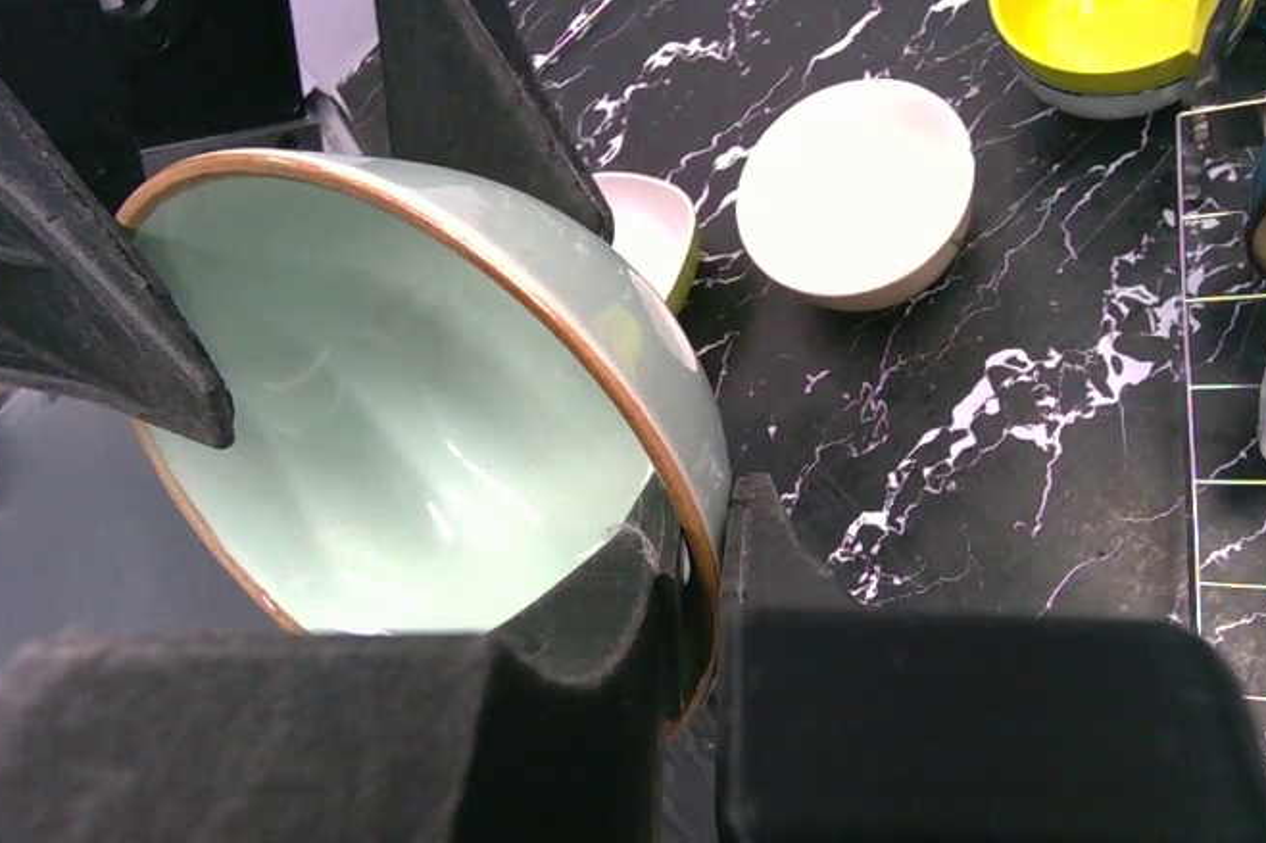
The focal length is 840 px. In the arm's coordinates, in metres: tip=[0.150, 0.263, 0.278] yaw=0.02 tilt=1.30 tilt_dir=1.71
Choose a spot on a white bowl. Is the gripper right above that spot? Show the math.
White bowl: pixel (859, 169)
Going straight down, the gripper lands at: (963, 638)
Error right in the picture ~ -0.024 m
Error up in the picture ~ 0.237 m
Picture right, in the arm's axes = (cos(yaw), sin(yaw)) = (cos(0.02), sin(0.02)) = (1.000, 0.020)
Picture up, in the arm's axes = (-sin(yaw), cos(yaw)) = (-0.020, 1.000)
Move = error right * picture right + error up * picture up = -0.024 * (1.000, 0.020) + 0.237 * (-0.020, 1.000) = (-0.029, 0.237) m
Goal = tip + move = (0.150, 0.263) + (-0.029, 0.237) = (0.121, 0.500) m
Distance to move = sqrt((-0.029)**2 + 0.237**2) = 0.239 m
Lined up (within 0.02 m)? 0.239 >= 0.02, so no
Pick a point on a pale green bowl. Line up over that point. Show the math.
Pale green bowl: pixel (452, 354)
Going straight down, the gripper lands at: (963, 638)
Error right in the picture ~ -0.050 m
Error up in the picture ~ 0.029 m
Picture right, in the arm's axes = (cos(yaw), sin(yaw)) = (cos(0.02), sin(0.02)) = (1.000, 0.020)
Picture up, in the arm's axes = (-sin(yaw), cos(yaw)) = (-0.020, 1.000)
Move = error right * picture right + error up * picture up = -0.050 * (1.000, 0.020) + 0.029 * (-0.020, 1.000) = (-0.051, 0.028) m
Goal = tip + move = (0.150, 0.263) + (-0.051, 0.028) = (0.099, 0.291) m
Distance to move = sqrt((-0.051)**2 + 0.028**2) = 0.058 m
Lined up to begin with (within 0.02 m)? 0.058 >= 0.02, so no
